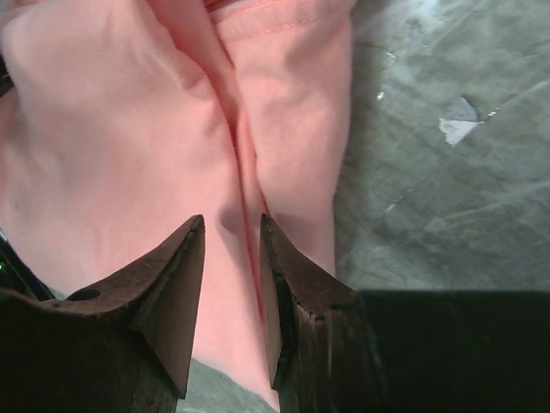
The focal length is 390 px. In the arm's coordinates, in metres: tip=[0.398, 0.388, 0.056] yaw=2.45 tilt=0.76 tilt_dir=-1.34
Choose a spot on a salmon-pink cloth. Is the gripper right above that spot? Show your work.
Salmon-pink cloth: at (179, 70)
Spot straight below the gripper: (246, 213)
Offset right in the image ≈ -0.025 m
Offset up in the image ≈ 0.055 m
Image right, in the arm's axes = (cos(yaw), sin(yaw)) = (cos(2.45), sin(2.45)) = (-0.770, 0.638)
Image up, in the arm's axes = (-sin(yaw), cos(yaw)) = (-0.638, -0.770)
Move = offset right * image right + offset up * image up = -0.025 * (-0.770, 0.638) + 0.055 * (-0.638, -0.770) = (-0.016, -0.058) m
Goal = tip + move = (0.398, 0.388) + (-0.016, -0.058) = (0.382, 0.330) m
Distance to move = sqrt((-0.016)^2 + (-0.058)^2) = 0.060 m
Lined up (within 0.02 m)? 0.060 >= 0.02, so no
